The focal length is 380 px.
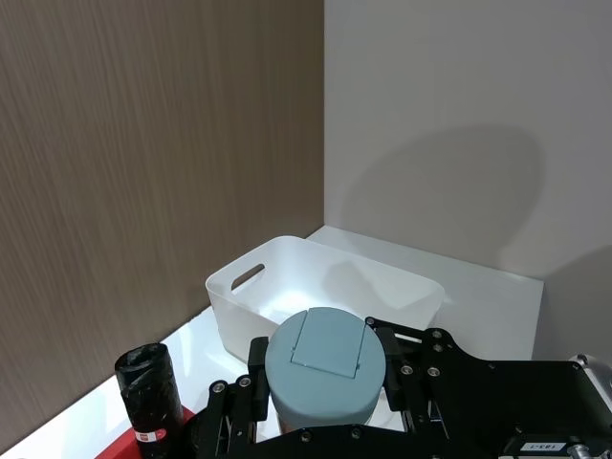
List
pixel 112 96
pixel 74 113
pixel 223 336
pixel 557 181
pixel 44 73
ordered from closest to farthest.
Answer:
pixel 44 73, pixel 74 113, pixel 112 96, pixel 223 336, pixel 557 181

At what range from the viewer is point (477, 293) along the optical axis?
26.67 inches

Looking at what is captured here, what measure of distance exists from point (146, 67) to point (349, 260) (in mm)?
394

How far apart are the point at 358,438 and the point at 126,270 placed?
18.45 inches

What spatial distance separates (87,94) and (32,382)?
1.135 feet

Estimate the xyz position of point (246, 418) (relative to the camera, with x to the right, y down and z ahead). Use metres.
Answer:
(-0.024, 0.075, 0.145)

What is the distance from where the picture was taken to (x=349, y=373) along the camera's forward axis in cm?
15.6

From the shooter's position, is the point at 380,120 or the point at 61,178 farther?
the point at 380,120

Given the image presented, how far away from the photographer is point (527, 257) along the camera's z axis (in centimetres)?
69.5

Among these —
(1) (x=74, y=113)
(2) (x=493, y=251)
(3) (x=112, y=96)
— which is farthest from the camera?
(2) (x=493, y=251)

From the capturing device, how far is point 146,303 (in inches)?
22.00

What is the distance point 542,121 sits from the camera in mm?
605

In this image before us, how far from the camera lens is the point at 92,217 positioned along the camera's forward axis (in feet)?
1.509

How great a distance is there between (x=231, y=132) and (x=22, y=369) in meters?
0.424

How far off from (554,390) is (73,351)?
0.519 m

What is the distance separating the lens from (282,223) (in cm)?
80.6

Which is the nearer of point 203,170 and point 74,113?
point 74,113

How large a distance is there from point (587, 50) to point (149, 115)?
62.6 cm

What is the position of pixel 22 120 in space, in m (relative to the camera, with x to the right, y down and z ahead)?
(-0.289, -0.104, 0.378)

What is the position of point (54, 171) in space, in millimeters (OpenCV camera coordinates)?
(-280, -58, 413)

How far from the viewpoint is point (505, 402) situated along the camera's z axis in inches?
7.86

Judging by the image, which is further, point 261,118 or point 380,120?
point 380,120

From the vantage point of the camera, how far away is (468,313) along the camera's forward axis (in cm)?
63.3
